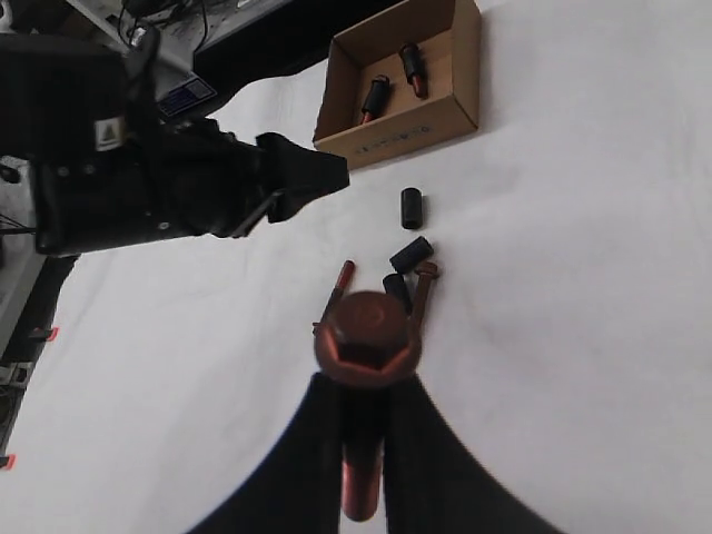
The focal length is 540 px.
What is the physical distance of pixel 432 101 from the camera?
46.5cm

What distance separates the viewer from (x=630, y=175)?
389 mm

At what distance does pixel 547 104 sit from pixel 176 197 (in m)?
0.31

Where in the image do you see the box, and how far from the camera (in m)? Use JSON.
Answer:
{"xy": [411, 129], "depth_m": 0.499}

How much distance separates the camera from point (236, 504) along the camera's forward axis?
71 millimetres

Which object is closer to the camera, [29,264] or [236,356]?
[236,356]

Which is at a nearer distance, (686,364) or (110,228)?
(110,228)

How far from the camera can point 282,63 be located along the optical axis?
0.80 metres

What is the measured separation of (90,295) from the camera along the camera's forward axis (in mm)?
765

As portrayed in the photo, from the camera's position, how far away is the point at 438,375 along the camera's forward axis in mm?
405

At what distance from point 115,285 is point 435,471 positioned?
0.74m

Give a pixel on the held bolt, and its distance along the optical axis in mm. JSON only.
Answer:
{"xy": [366, 334], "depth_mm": 87}

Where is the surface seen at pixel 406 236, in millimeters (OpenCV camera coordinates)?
(40, -7, 483)

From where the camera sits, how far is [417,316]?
43.2 cm

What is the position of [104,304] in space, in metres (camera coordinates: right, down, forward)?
(-0.342, 0.080, 0.732)

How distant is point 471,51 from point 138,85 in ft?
1.08

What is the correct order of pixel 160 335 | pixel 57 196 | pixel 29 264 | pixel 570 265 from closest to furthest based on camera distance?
1. pixel 57 196
2. pixel 570 265
3. pixel 160 335
4. pixel 29 264

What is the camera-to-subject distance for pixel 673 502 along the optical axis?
29.3 centimetres

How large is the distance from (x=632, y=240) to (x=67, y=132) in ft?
1.12
